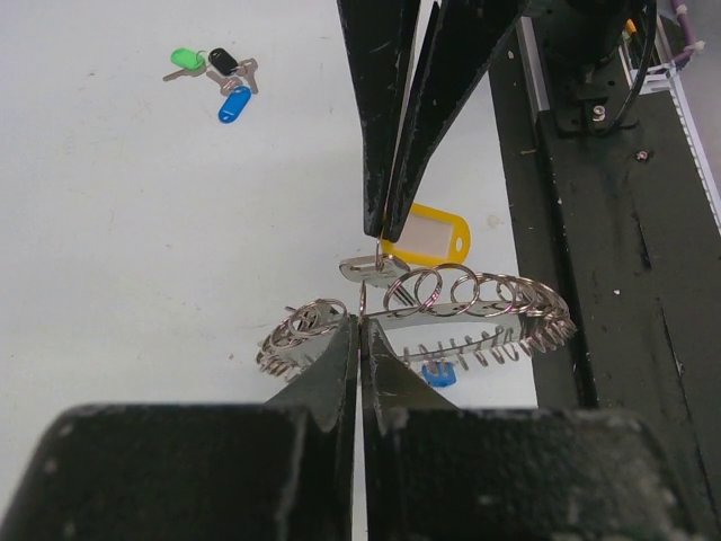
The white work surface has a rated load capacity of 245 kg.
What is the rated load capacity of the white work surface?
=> The rated load capacity of the white work surface is 245 kg.
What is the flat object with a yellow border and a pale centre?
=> It is a key tag.
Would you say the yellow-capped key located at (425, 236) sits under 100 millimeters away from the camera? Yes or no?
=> no
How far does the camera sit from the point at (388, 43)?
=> It's about 101 millimeters away.
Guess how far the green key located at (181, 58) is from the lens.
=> I'd estimate 520 millimeters.
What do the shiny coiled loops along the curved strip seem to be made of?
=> Metal wire
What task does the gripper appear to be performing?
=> The gripper appears to be handling a tagged key at a curved rack with coiled loops.
